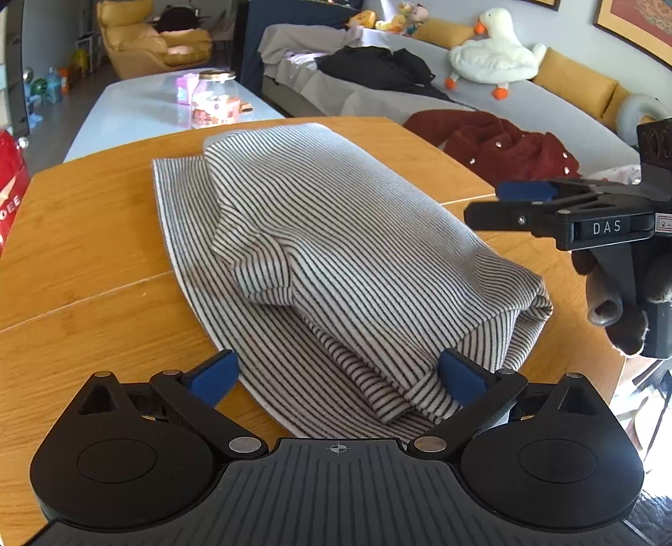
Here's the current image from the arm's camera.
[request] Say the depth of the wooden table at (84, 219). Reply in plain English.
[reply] In camera coordinates, the wooden table at (84, 219) has a depth of 211 millimetres.
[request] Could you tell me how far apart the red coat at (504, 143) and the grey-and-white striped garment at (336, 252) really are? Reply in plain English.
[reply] As the crow flies, the red coat at (504, 143) to the grey-and-white striped garment at (336, 252) is 815 millimetres.
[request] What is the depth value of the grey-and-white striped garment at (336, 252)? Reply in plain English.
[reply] From the lens, the grey-and-white striped garment at (336, 252) is about 183 millimetres away.
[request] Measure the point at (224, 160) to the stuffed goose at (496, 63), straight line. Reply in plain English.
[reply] The distance from the point at (224, 160) to the stuffed goose at (496, 63) is 1503 millimetres.
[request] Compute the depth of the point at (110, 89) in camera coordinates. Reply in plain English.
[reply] The distance between the lens and the point at (110, 89) is 918 millimetres.
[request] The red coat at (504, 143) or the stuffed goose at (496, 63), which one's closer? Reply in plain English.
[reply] The nearer to the camera, of the stuffed goose at (496, 63) and the red coat at (504, 143), is the red coat.
